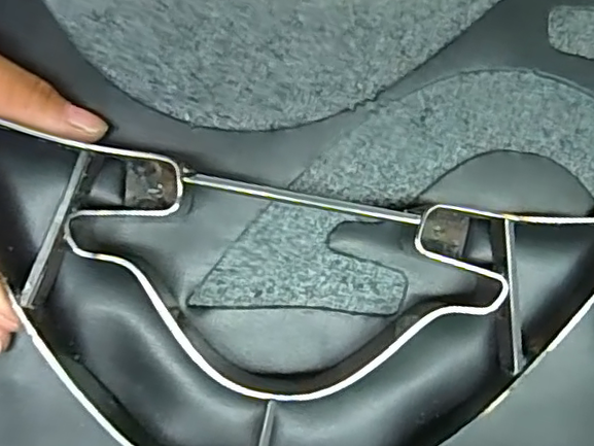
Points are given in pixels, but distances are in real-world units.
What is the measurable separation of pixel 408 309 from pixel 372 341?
0.021 metres

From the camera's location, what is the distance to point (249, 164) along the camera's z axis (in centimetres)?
26.5

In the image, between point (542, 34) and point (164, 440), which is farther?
point (542, 34)

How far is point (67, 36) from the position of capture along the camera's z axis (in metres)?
0.264

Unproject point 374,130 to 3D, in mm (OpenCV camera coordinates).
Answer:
(35, -42, 269)

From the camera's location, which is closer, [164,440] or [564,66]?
[164,440]

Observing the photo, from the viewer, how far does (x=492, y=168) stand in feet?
0.887

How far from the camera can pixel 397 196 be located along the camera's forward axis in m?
0.270

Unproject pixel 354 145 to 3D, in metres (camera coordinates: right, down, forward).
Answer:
(0.026, -0.035, 0.269)

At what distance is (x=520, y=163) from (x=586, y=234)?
0.042m

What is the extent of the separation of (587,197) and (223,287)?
170 millimetres

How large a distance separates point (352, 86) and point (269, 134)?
43 millimetres

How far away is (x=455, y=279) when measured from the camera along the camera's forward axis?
0.269 metres

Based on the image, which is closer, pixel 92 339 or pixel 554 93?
pixel 92 339

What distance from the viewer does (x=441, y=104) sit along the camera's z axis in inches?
10.65

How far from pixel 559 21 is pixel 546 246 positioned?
4.19 inches

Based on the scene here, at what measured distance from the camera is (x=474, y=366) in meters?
0.251

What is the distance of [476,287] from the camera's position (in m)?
0.269

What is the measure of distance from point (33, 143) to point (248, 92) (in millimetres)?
88

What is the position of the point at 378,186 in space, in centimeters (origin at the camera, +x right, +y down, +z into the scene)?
(3.7, -1.6, 27.0)

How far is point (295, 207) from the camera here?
268mm
